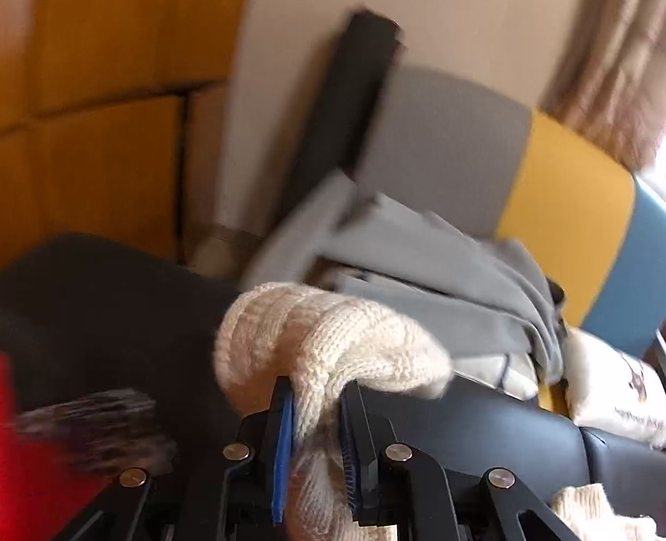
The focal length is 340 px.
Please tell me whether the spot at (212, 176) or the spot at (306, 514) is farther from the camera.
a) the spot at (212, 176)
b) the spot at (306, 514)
a)
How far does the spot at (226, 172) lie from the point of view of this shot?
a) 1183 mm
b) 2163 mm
a)
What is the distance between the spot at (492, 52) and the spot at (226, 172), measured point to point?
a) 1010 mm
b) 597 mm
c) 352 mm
a)
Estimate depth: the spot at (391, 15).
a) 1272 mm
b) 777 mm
b)
